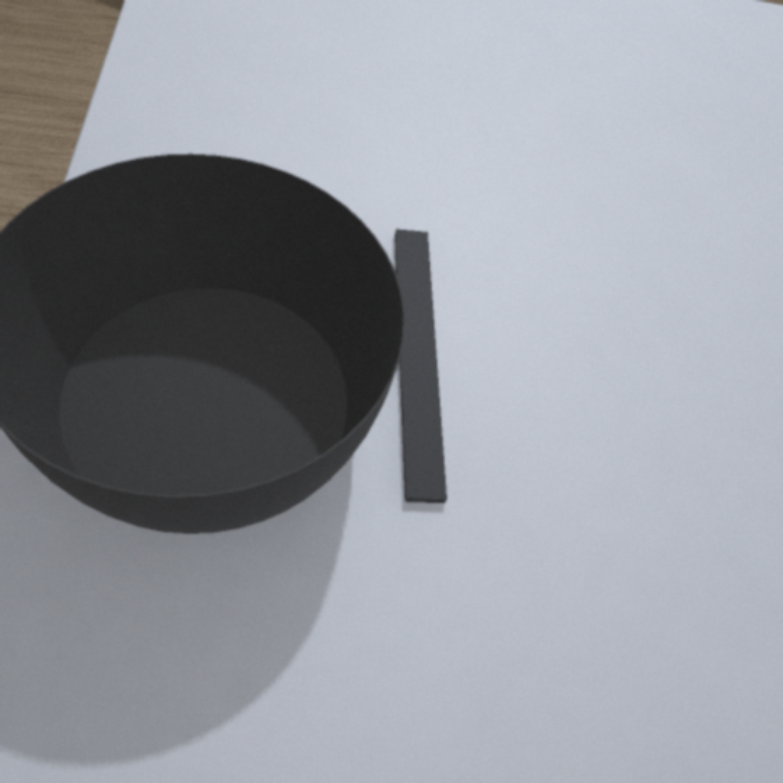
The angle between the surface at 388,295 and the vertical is 2 degrees.
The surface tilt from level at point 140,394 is 0 degrees.
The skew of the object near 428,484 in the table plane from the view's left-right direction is 88 degrees.
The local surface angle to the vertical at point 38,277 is 8 degrees.
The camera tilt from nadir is 32 degrees.
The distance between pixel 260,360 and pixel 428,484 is 130 millimetres.
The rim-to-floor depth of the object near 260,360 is 94 millimetres.
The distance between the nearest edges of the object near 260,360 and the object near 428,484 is 29 millimetres.
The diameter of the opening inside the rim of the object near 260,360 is 203 millimetres.
